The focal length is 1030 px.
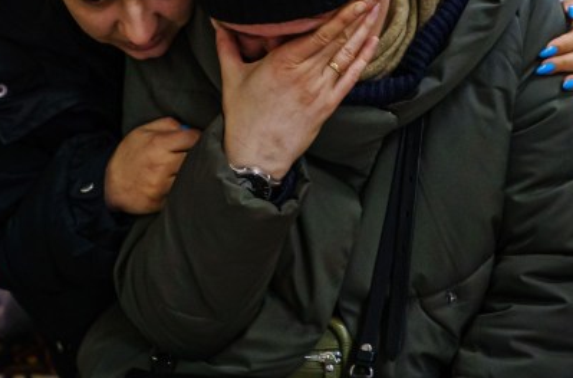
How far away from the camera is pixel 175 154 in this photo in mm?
1292

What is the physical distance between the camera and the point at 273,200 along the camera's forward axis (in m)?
1.22

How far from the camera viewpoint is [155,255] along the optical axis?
1264 millimetres

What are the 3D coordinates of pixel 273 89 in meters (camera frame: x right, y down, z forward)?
(-0.01, -0.11, 1.17)

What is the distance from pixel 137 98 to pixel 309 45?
1.02 feet

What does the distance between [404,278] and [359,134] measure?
21cm

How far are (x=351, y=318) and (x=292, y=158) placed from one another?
27 centimetres

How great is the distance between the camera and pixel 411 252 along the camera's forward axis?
133 centimetres

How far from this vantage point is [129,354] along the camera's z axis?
1426 millimetres

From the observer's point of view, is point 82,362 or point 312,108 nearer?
point 312,108

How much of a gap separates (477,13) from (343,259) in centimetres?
34

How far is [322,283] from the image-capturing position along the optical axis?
4.24 feet

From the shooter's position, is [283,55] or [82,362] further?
[82,362]

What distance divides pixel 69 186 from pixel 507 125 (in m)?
0.58

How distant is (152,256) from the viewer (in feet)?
4.16

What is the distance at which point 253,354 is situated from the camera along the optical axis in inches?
52.0

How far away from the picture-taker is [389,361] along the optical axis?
135cm

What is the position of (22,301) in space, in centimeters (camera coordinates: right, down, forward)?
(-40, 17, 154)

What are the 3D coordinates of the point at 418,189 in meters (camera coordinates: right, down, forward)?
(0.17, 0.00, 1.32)

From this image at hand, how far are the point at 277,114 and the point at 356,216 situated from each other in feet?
0.65
